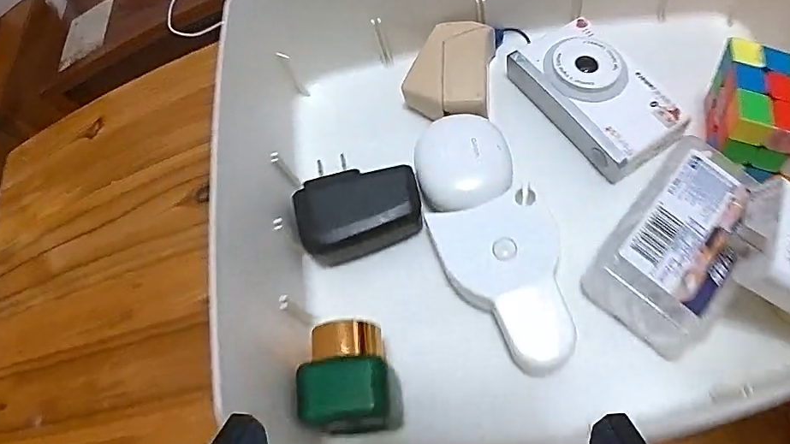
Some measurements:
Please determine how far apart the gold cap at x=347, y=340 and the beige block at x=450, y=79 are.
14.0 cm
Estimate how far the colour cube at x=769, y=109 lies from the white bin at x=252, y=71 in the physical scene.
23.9 cm
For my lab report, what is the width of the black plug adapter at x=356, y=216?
4.1 cm
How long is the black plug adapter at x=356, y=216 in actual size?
5.8 cm
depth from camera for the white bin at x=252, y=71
22.6 cm
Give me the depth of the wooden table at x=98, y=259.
27.9 cm
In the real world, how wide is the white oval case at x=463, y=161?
4.5 cm
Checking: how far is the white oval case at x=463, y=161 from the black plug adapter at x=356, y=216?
5.5 cm
